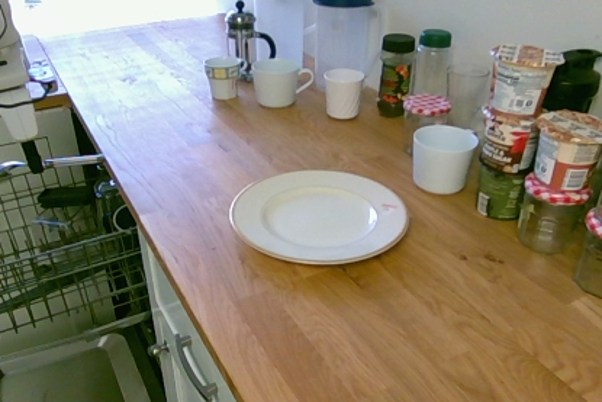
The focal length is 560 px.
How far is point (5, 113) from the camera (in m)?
0.811
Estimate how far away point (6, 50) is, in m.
0.822
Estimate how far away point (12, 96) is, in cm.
81.0
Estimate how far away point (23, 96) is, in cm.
81.6
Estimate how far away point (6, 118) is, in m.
0.814
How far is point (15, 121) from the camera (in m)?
0.821
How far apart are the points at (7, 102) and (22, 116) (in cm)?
2.7
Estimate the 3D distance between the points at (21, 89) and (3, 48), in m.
0.065
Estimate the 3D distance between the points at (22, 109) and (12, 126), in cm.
3.0
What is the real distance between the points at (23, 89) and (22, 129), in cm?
5.9
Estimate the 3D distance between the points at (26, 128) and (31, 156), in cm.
12.2
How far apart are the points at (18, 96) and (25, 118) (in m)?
0.032
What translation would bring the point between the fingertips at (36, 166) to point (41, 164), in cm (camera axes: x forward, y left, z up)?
-0.8, -1.1, 0.2
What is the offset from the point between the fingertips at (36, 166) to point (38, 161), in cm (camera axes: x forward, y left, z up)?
-1.4, -0.9, 0.6
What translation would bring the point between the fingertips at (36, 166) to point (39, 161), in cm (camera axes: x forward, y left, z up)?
-1.3, -1.1, 0.6
